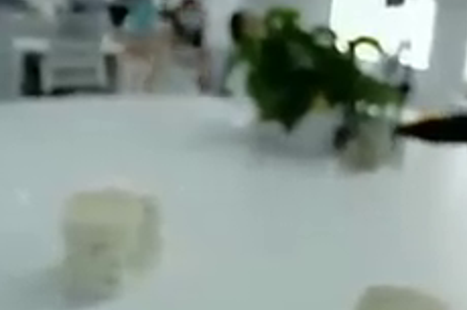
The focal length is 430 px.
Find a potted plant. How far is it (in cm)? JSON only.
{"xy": [311, 88], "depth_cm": 83.7}
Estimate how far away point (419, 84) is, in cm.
502.3
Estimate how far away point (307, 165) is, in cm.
84.8
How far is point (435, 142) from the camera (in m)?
0.319
